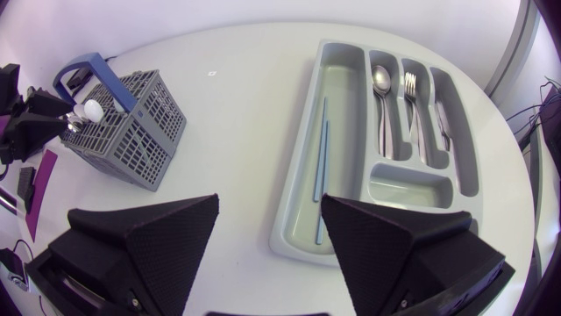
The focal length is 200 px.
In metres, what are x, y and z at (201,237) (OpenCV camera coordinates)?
(-0.034, 0.043, 0.084)

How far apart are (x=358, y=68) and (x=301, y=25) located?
0.868ft

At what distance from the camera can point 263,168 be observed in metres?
0.27

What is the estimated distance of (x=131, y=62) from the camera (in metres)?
0.56

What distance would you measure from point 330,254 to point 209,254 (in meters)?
0.14

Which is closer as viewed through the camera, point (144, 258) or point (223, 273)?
point (144, 258)

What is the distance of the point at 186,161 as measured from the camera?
0.29m

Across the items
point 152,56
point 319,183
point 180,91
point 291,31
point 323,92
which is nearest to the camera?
point 319,183

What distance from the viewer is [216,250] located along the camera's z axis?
8.53 inches

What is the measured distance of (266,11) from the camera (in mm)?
510

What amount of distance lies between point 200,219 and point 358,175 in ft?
0.62

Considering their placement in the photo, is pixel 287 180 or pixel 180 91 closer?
pixel 287 180

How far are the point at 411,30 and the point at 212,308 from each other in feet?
2.66

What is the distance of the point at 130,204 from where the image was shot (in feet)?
0.86

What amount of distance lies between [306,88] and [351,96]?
0.266 ft

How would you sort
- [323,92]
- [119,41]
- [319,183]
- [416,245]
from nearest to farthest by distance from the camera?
[416,245]
[319,183]
[323,92]
[119,41]

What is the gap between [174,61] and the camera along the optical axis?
0.48 meters

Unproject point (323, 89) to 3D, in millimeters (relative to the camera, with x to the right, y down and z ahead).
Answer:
(91, -104, 335)

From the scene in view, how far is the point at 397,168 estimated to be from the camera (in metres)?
0.20

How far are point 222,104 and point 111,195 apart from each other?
0.905ft

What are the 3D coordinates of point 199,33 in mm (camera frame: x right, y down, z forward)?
(-243, -381, 556)

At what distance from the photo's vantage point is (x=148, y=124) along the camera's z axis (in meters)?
0.23
